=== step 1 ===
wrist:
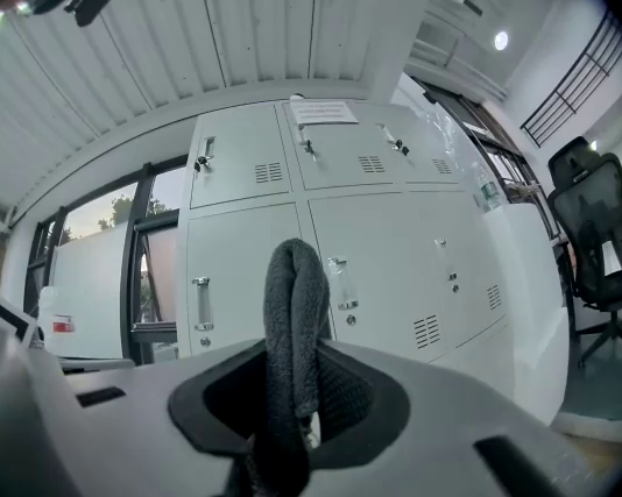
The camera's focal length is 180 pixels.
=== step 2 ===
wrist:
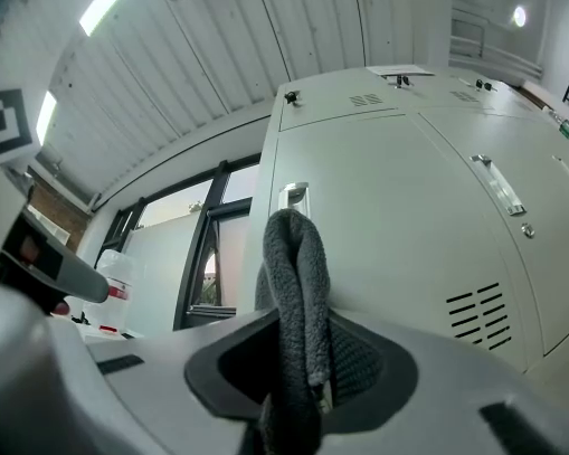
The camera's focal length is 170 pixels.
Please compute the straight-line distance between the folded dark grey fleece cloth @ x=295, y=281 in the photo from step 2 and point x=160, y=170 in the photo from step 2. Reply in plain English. It's about 103.0 inches.
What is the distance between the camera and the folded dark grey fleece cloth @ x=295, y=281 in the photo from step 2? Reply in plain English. 3.9 inches or so.
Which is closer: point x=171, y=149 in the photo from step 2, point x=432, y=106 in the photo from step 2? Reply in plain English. That would be point x=432, y=106 in the photo from step 2.
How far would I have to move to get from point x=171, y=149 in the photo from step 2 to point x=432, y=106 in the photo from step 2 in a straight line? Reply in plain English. Roughly 97.9 inches in a straight line.
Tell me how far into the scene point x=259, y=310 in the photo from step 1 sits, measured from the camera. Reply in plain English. Somewhere near 12.7 inches.
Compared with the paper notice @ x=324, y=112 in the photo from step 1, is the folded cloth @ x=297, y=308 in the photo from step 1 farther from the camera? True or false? False
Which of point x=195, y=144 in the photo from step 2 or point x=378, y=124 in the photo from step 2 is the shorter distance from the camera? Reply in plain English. Point x=378, y=124 in the photo from step 2 sits closer.
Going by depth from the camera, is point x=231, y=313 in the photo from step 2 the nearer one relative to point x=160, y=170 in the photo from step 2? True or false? True
